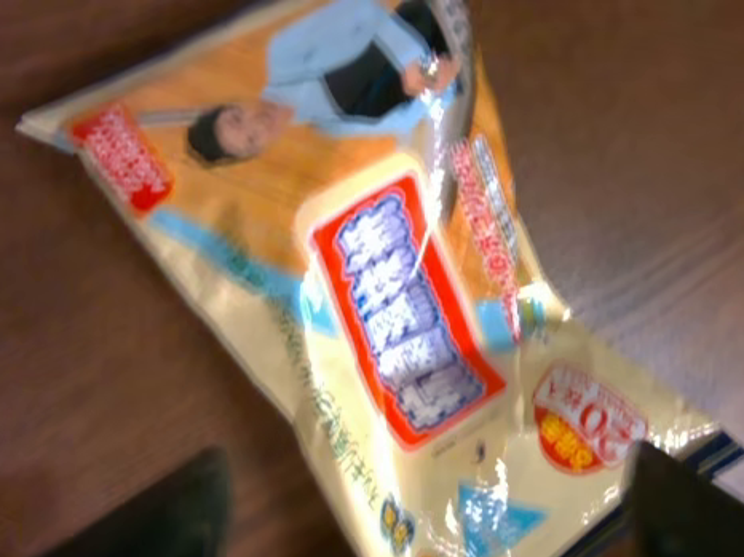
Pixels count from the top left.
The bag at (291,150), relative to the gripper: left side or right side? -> Confirmed: left.
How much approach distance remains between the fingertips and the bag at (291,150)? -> It's 7.3 cm.
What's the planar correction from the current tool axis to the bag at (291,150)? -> Move 3.8 cm left and 4.3 cm up.
